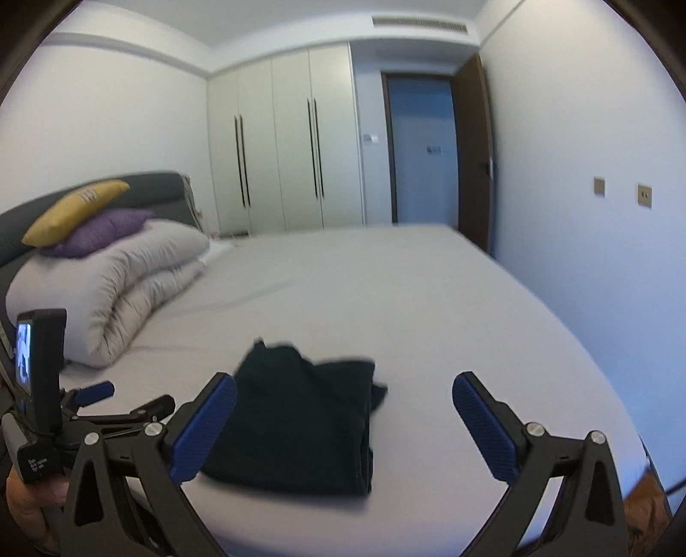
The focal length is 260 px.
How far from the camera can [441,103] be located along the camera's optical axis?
2503 mm

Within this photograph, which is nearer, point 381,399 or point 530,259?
point 381,399

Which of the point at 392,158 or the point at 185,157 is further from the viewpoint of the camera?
the point at 392,158

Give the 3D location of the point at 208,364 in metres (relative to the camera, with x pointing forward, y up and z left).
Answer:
(0.512, -0.155, 0.303)

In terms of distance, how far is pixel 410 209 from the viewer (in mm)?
3171

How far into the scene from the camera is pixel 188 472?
6.1cm

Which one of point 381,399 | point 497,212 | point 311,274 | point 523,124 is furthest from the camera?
point 497,212

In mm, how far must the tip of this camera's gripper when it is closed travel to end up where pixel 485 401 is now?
69

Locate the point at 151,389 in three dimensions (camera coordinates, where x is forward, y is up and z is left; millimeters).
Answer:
(428, -204, 419)

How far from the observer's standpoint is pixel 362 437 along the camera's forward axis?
0.32m

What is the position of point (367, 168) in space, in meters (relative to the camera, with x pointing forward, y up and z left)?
(2.441, 1.271, -0.219)

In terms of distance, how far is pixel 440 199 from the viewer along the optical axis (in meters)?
3.11

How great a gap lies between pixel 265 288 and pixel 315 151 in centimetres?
183.9

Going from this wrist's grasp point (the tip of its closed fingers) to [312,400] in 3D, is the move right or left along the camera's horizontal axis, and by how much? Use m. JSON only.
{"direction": "left", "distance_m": 0.054}

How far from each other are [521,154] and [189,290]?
2.29 m

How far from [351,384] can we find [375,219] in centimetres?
249.1

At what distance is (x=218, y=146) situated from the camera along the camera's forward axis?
2.17m

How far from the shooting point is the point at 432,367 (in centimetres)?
45.1

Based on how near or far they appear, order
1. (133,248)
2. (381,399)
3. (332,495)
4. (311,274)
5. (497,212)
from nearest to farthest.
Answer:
(332,495) → (381,399) → (133,248) → (311,274) → (497,212)

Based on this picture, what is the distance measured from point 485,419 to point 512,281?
79.7 centimetres

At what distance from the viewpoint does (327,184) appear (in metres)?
2.33

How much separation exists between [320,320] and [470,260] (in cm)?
61.9

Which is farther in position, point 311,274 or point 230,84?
point 230,84

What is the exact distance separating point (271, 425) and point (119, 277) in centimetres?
65.9

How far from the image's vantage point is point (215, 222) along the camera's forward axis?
247.7 centimetres

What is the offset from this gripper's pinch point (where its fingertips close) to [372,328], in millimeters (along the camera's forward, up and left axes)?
(466, -41, -59)

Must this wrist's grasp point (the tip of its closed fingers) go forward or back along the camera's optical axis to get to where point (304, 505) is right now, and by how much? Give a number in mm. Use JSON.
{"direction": "forward", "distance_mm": 110}
